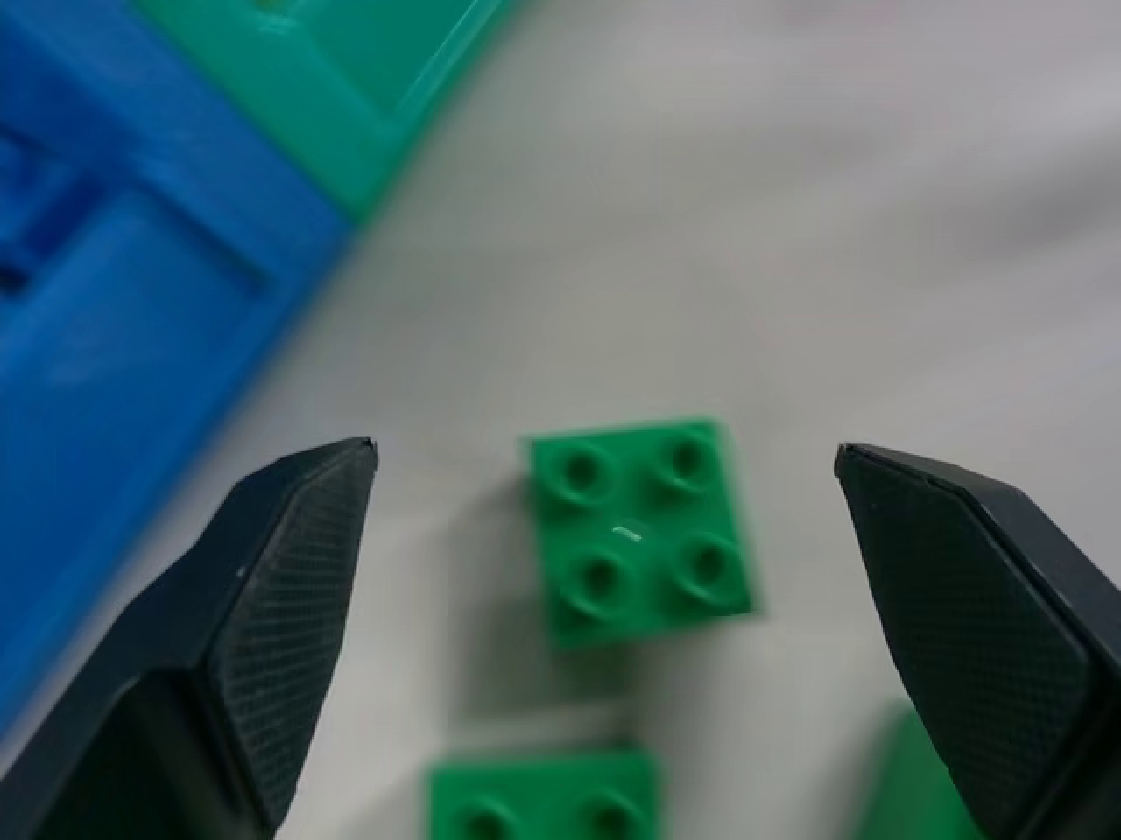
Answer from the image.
> need width of the green block near (643,531)
A) 0.6 inches B) 1.2 inches
B
